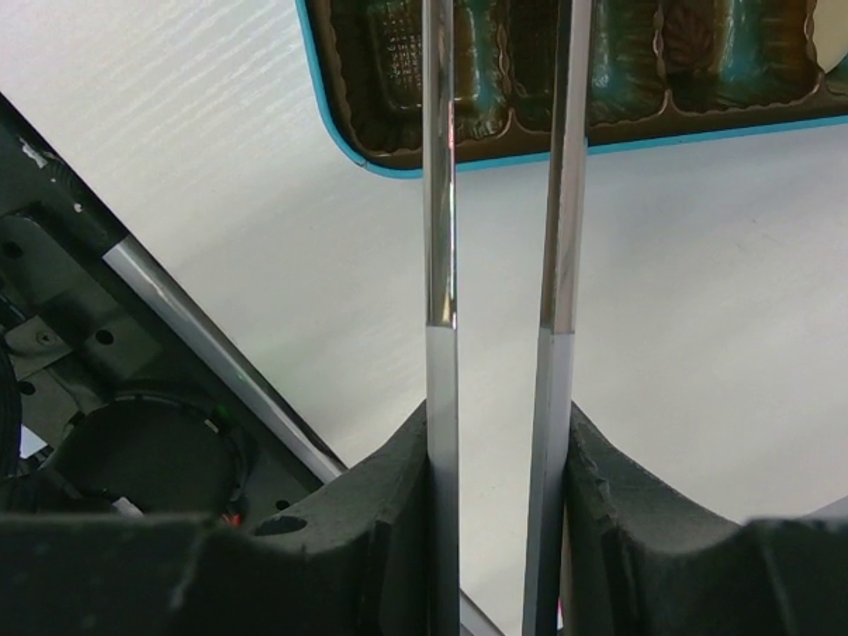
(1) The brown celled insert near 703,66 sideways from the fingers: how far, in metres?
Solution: In the left-right direction, the brown celled insert near 703,66 is displaced from the claw by 0.06 metres right.
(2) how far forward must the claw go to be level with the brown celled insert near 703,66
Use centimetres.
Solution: The approach depth from the fingertips to the brown celled insert near 703,66 is about 11 centimetres.
